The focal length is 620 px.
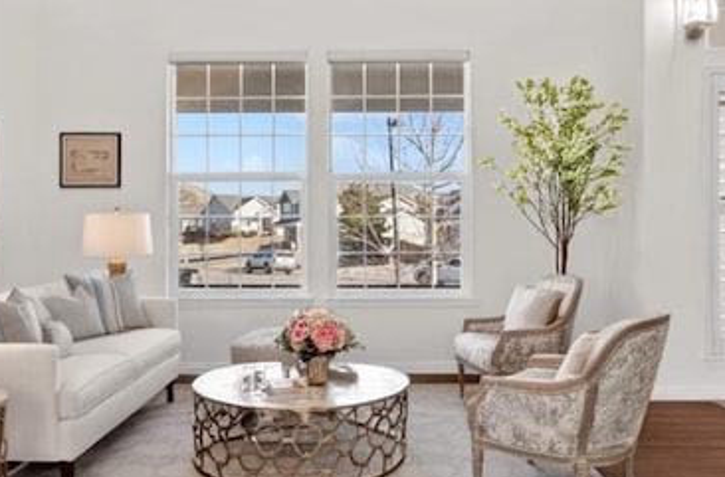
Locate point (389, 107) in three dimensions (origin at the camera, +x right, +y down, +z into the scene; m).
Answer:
(0.22, -1.09, 5.14)

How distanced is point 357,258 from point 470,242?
0.94 metres

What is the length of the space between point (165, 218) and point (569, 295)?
321cm

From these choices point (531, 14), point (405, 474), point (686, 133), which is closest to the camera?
point (405, 474)

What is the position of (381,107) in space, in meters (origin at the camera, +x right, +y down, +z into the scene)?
(0.16, -1.08, 5.14)

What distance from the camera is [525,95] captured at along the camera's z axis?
15.2 ft

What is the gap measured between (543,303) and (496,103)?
5.98 feet

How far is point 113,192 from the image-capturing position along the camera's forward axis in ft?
16.7

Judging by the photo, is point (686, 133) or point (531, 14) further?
point (531, 14)

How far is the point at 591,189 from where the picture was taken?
4.63m

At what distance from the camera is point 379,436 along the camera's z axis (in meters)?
3.26

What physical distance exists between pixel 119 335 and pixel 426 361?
234cm

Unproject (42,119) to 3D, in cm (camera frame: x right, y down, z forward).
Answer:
(-261, -97, 509)

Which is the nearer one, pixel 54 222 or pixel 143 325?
pixel 143 325

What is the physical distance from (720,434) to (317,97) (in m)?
3.65

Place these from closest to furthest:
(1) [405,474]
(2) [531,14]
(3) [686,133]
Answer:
1. (1) [405,474]
2. (3) [686,133]
3. (2) [531,14]

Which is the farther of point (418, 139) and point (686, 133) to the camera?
point (418, 139)

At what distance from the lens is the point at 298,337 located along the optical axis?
296 centimetres

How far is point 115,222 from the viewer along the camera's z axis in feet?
14.5

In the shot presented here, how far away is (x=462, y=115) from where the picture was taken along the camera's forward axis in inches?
201

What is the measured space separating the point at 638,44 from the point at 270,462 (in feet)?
11.8

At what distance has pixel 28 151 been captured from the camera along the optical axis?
4968 millimetres

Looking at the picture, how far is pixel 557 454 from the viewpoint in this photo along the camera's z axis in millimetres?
2447
